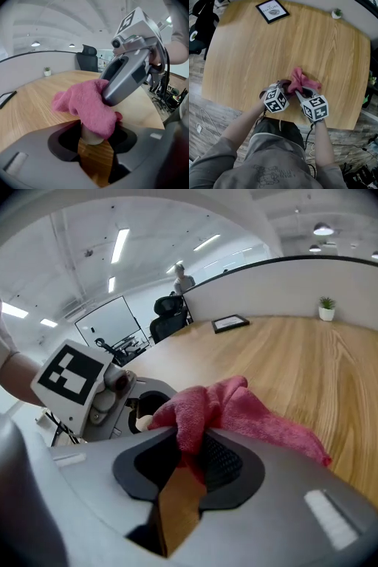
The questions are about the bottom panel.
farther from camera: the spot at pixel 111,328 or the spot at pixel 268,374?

The spot at pixel 111,328.

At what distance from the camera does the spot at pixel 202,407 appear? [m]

0.106 m.

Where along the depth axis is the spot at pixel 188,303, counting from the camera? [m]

0.747 m.

